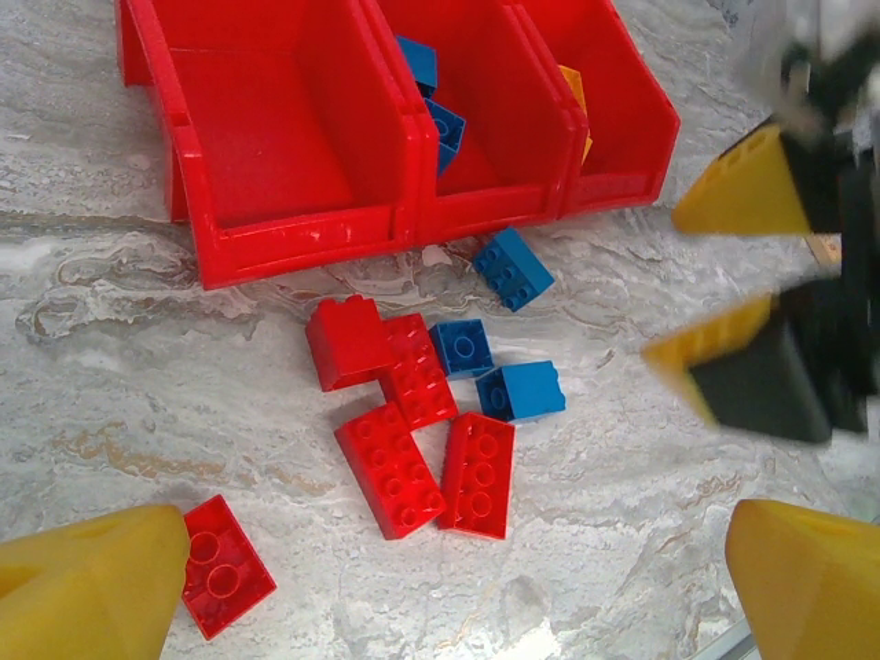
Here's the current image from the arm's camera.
Which way across the photo must the red lego seen at (477, 468) be dragged so that it reaches the bright red plastic tray seen at (300, 134)? Pick right or left.
(A) right
(B) left
B
The red plastic brick seen at (227, 578) stays put while the bright red plastic tray seen at (300, 134) is moved to it. Is that move closer to the camera or farther from the camera?
(A) farther
(B) closer
B
Which lateral direction should the red plastic brick seen at (227, 578) be displaced in so that it is horizontally centred in the frame, the camera remaining stationary?
(A) right
(B) left
A
Would a finger opening of 20 mm be wide enough for the red lego seen at (477, 468)?
(A) No
(B) Yes
A
is the red lego seen at (477, 468) down or up from the bright red plastic tray seen at (300, 134) in the photo? pick one
(A) up
(B) down
B
